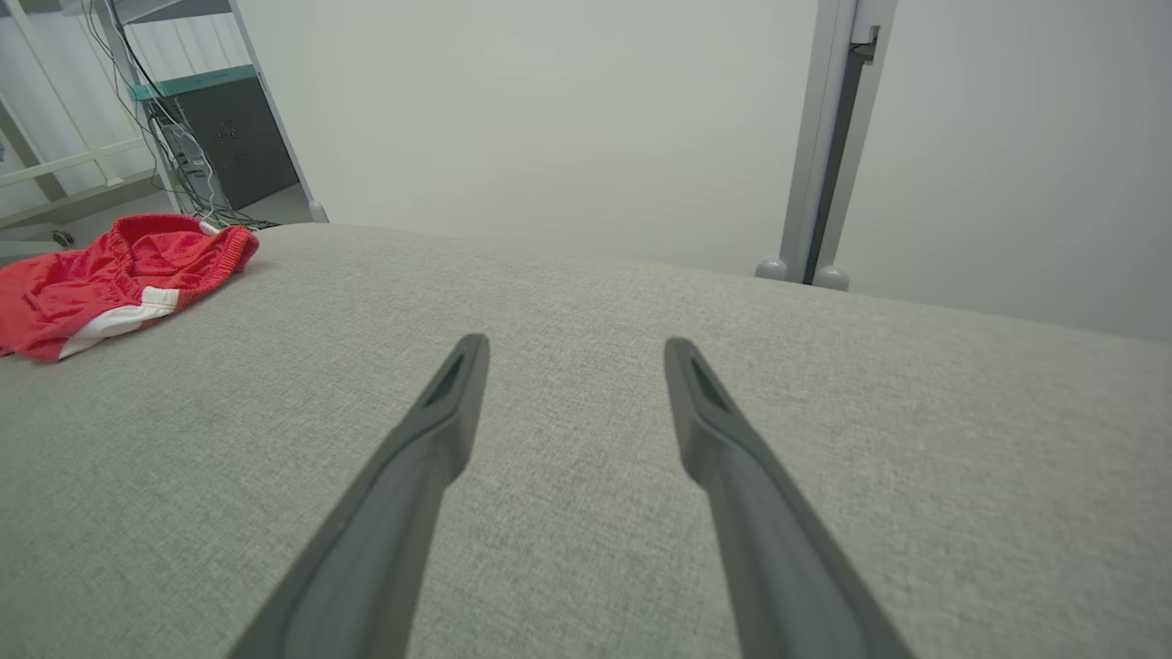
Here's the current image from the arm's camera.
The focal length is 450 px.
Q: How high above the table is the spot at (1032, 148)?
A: about 1.6 inches
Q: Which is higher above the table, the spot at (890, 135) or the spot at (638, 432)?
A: the spot at (890, 135)
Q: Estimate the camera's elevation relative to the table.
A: about 5.7 inches
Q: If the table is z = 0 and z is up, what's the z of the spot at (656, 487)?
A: about 0.0 inches
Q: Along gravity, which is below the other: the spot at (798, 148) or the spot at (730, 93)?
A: the spot at (798, 148)
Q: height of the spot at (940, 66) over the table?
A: about 4.3 inches
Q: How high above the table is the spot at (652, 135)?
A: about 1.6 inches
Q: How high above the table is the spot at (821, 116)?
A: about 2.5 inches
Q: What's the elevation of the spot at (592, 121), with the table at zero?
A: about 2.3 inches
